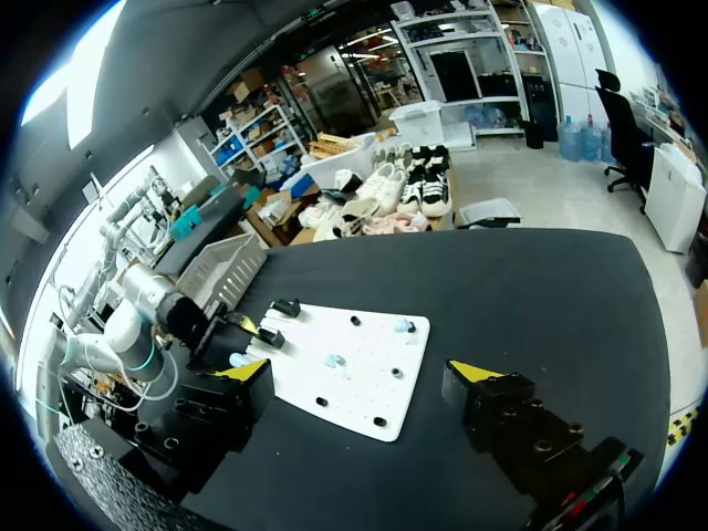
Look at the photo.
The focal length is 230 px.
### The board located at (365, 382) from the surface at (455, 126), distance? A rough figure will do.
roughly 1739 millimeters

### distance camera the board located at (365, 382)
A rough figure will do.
roughly 259 millimeters

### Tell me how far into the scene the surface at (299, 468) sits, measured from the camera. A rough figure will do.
roughly 213 millimeters

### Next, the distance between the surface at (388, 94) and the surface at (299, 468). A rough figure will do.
roughly 5253 millimeters

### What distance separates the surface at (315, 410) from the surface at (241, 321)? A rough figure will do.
roughly 186 millimeters

